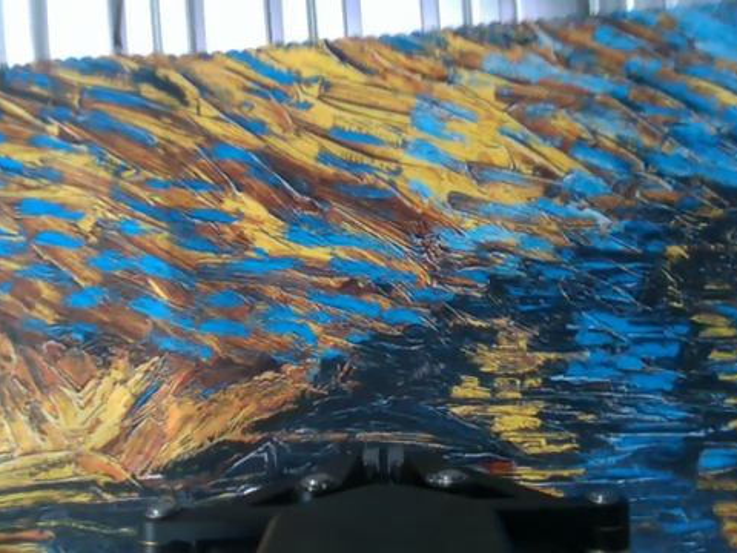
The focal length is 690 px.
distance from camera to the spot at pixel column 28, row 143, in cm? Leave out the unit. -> 35.0
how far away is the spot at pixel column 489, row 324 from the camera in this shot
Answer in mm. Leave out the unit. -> 343
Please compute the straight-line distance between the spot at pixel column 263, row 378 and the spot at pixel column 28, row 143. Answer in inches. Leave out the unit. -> 6.4
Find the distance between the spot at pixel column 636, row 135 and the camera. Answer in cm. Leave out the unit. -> 34.0
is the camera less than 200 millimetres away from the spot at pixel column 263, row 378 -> no
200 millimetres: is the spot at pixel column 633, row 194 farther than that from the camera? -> yes
